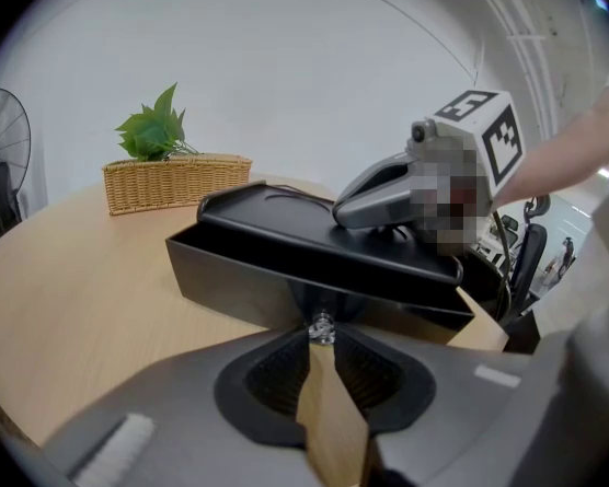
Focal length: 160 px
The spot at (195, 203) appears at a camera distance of 0.315 metres.
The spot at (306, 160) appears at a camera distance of 0.882 metres.
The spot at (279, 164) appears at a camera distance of 0.871 metres.
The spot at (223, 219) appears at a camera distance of 0.127 metres.
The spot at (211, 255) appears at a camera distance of 0.111 metres.
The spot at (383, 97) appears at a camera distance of 0.739 metres.
